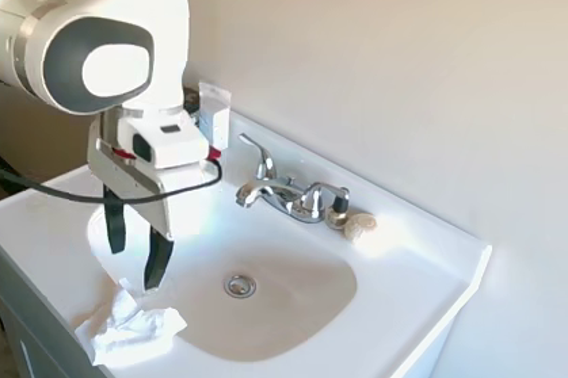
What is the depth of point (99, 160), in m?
0.65
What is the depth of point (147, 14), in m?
0.49
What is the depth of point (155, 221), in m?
0.56
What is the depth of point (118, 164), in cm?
60.9
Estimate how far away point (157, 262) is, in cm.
60.5
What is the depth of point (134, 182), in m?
0.58
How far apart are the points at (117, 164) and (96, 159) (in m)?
0.05
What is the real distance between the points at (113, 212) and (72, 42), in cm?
27.4
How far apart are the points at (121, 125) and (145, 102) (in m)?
0.04
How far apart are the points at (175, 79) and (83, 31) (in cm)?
12.7
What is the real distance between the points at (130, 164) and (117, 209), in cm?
9.4
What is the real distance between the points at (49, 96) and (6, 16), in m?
0.09
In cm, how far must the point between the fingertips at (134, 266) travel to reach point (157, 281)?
4.9
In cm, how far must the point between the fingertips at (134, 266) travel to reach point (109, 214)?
7.2
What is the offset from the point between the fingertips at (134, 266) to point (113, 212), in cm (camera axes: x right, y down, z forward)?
-2.6, -6.7, -0.2
